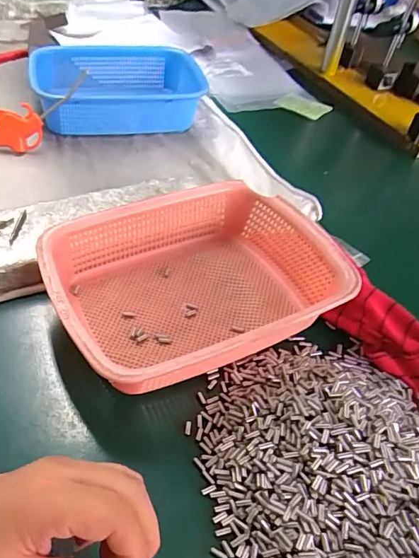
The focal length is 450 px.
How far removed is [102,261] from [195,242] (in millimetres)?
127

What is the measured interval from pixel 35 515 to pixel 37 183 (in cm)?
54.3

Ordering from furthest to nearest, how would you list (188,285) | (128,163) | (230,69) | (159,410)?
1. (230,69)
2. (128,163)
3. (188,285)
4. (159,410)

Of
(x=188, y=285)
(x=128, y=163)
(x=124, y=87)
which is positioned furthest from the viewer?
(x=124, y=87)

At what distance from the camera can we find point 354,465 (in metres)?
0.38

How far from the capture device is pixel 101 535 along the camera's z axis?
0.20 m

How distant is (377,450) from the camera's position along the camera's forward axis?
15.46 inches

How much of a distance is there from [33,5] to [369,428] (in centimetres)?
117.1

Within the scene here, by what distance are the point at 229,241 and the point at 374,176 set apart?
0.39 m

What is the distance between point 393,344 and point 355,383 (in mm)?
70

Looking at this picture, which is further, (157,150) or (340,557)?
(157,150)

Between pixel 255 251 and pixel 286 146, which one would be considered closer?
pixel 255 251

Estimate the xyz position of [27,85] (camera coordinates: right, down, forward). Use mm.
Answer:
(-335, -350, 819)

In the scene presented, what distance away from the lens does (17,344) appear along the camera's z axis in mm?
438

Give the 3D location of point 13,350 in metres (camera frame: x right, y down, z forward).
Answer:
(-0.203, 0.074, 0.432)

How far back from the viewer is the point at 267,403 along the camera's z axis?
42.1cm

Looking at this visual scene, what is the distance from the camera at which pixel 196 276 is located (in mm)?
551

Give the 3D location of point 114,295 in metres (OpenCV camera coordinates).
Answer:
(-0.111, 0.021, 0.505)

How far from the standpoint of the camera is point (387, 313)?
505 millimetres

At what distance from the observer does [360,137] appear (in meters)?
0.91

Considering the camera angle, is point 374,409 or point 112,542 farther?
point 374,409

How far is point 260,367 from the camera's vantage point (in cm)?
46.6

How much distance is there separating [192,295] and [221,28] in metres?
0.89
